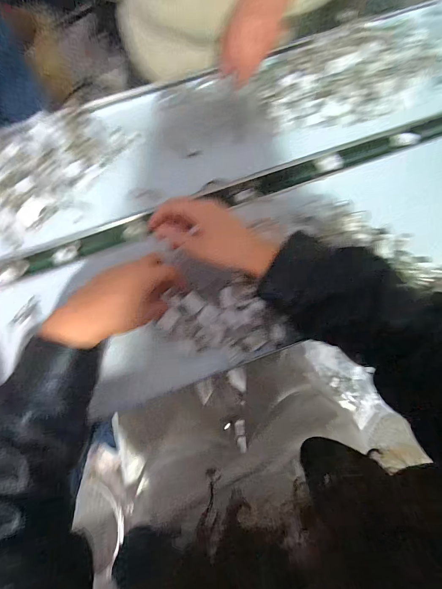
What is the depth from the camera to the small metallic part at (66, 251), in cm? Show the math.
Edge pixels: (51, 259), (80, 245)
Real size across the view ≈ 4.6 cm
Apparent size = sqrt((80 - 51)^2 + (259 - 245)^2) = 32 px
Focal length ≈ 320 px
Distance = focal length * real size / apparent size = 320 * 4.6 / 32 = 46.0 cm
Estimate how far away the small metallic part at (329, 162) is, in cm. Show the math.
Edge pixels: (315, 167), (343, 159)
Real size across the view ≈ 4.6 cm
Apparent size = sqrt((343 - 315)^2 + (167 - 159)^2) = 29 px
Distance = focal length * real size / apparent size = 320 * 4.6 / 29 = 50.8 cm
